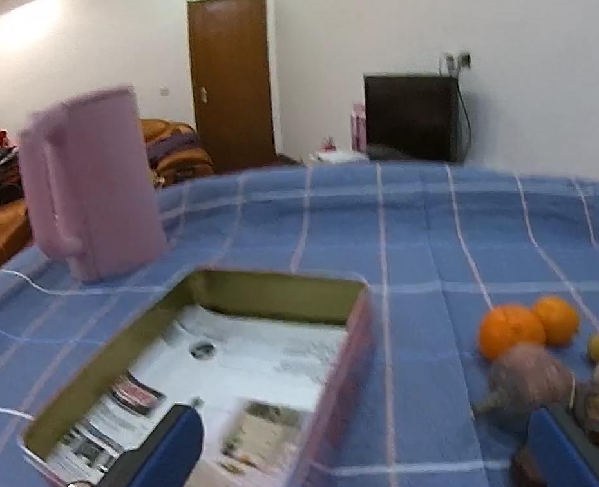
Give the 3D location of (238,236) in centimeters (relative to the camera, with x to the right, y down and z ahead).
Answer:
(-7.4, -0.9, 47.2)

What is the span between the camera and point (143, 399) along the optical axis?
23.2 cm

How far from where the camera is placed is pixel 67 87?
3.45m

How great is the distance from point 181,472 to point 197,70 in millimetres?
4459

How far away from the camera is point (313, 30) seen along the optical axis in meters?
3.05

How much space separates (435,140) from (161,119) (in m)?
3.24

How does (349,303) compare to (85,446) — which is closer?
(85,446)

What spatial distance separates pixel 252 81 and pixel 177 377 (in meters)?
4.41

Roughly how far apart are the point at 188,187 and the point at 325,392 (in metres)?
0.44

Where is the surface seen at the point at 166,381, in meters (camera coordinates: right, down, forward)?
(-0.095, 0.091, 0.250)

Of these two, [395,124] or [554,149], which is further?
[395,124]

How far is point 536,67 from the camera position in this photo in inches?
46.29

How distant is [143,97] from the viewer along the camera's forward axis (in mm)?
3818

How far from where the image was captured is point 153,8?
3.51 metres

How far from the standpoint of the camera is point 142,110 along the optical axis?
3.85 meters

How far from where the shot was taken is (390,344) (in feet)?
0.86

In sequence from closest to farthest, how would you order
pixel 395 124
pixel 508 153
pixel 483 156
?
pixel 508 153, pixel 483 156, pixel 395 124
